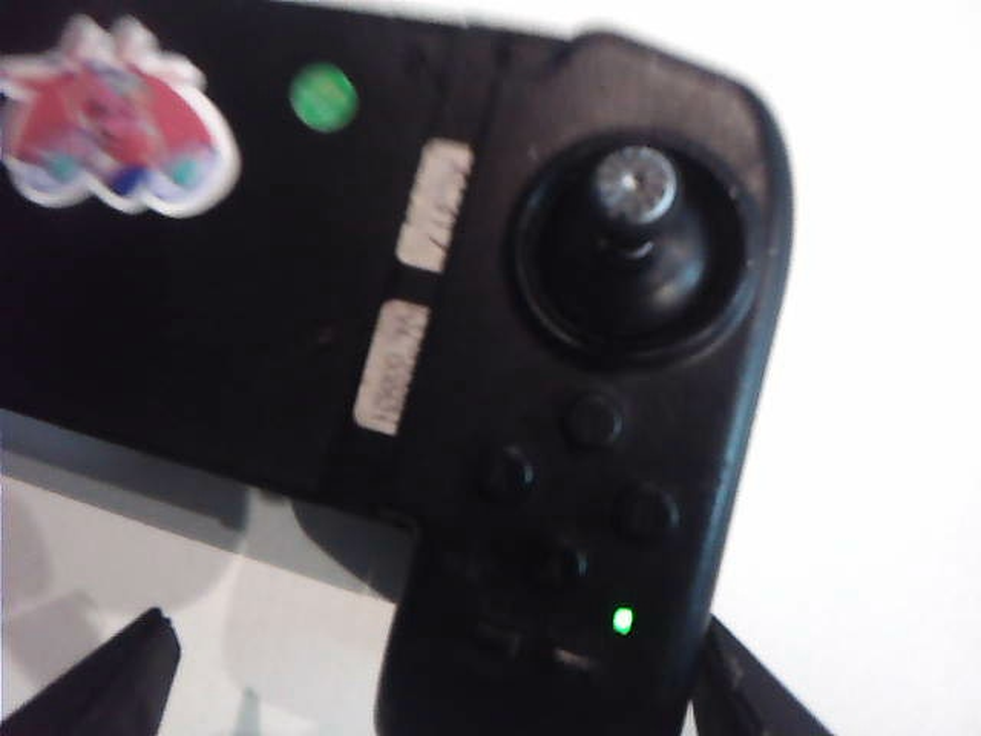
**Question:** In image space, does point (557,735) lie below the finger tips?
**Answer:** Yes

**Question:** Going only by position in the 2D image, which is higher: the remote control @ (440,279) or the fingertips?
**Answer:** The remote control @ (440,279)

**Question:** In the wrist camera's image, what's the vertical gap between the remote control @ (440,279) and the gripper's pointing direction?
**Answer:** Up 3.9 cm

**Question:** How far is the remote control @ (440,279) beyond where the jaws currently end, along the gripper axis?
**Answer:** ~3.1 cm

